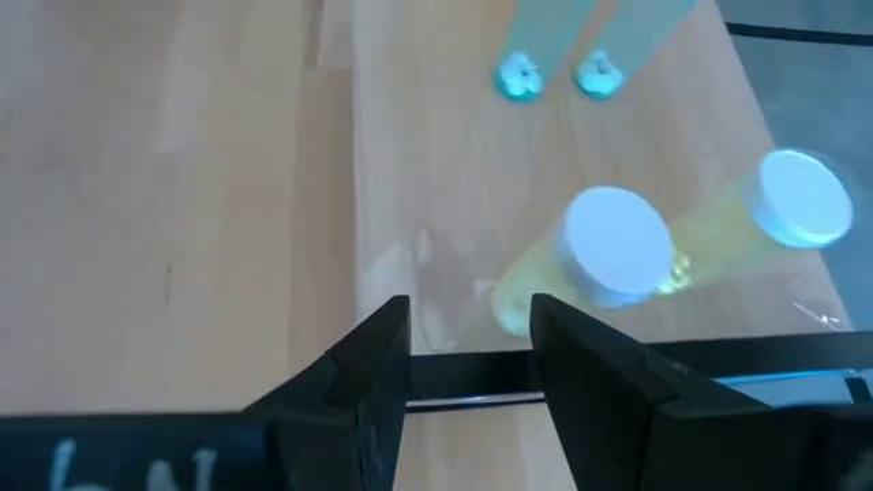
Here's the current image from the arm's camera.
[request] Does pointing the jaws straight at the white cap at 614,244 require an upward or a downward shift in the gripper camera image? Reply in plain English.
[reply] In the picture, up.
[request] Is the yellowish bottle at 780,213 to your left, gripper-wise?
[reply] no
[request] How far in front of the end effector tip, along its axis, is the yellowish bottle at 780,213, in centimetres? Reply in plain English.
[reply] About 1.4 centimeters.
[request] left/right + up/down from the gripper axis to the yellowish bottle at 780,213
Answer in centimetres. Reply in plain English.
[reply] Shift 8.0 centimeters right and 2.3 centimeters up.
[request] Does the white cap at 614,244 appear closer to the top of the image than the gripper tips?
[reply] Yes.
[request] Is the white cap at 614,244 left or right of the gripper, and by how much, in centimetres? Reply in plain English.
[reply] My estimate is 3.0 centimeters right.
